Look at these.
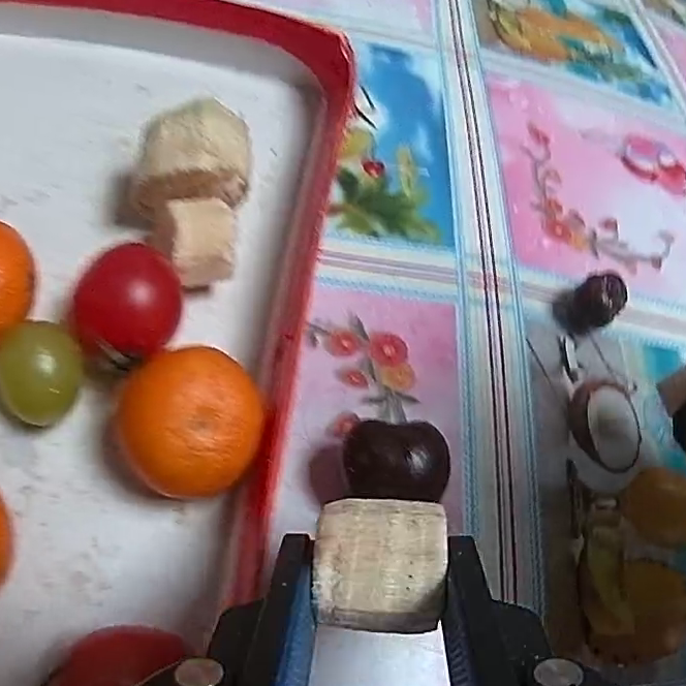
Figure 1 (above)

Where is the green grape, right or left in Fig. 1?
left
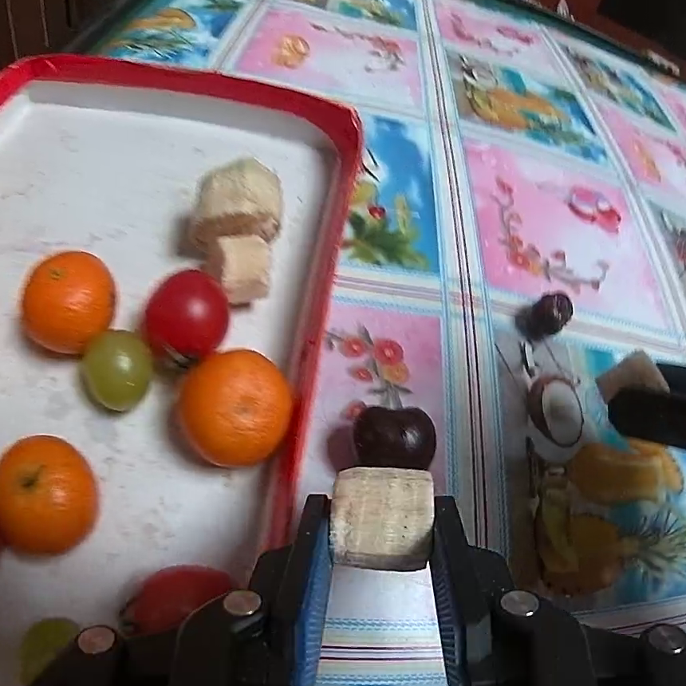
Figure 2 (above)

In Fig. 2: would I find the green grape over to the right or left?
left
